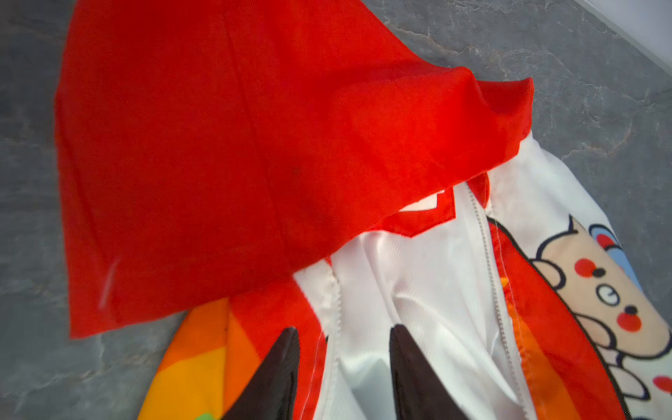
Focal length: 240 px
> Seen from the camera, which is farther off, the spot at pixel column 173, row 74 or the white zipper at column 489, row 254?
A. the white zipper at column 489, row 254
B. the spot at pixel column 173, row 74
A
> Estimate depth: the red hood at column 218, row 145.
A. 14 cm
B. 8 cm
A
> camera distance: the spot at pixel column 471, row 137 less than the spot at pixel column 277, row 121?
A. Yes
B. No
B
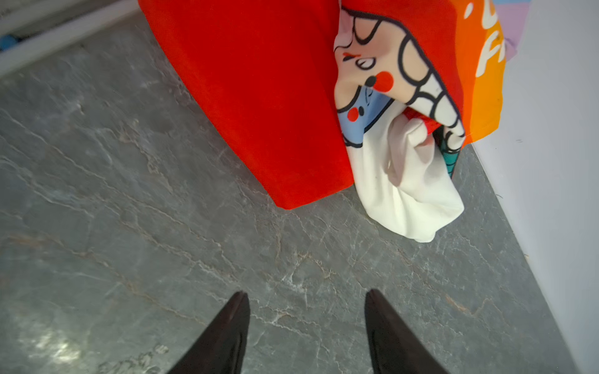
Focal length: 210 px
> Seen from the camera, which is farther off, the red hood at column 259, row 97 or the spot at pixel column 551, row 245?
A. the red hood at column 259, row 97
B. the spot at pixel column 551, row 245
B
> Estimate depth: the spot at pixel column 266, row 125.
A. 14 cm
B. 8 cm
A
> camera distance: the spot at pixel column 319, row 85 less than the spot at pixel column 535, row 323?
A. No
B. Yes
B
